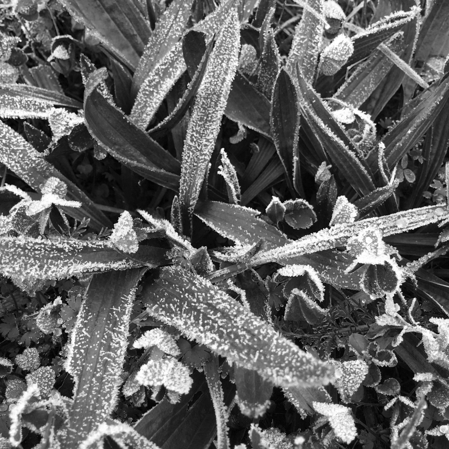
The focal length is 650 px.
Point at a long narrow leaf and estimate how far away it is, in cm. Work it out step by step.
Position in the image: (208, 115)
Endpoints: (185, 230), (233, 11)
Span in pixels = sqrt((233 - 185)^2 + (230 - 11)^2) = 224 px
Physical span: about 9.0 cm
Depth = focal length * physical span / span in pixels = 650 * 9.0 / 224 = 26.1 cm
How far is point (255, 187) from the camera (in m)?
0.29
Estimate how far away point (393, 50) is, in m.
0.30
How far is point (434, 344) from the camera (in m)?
0.23
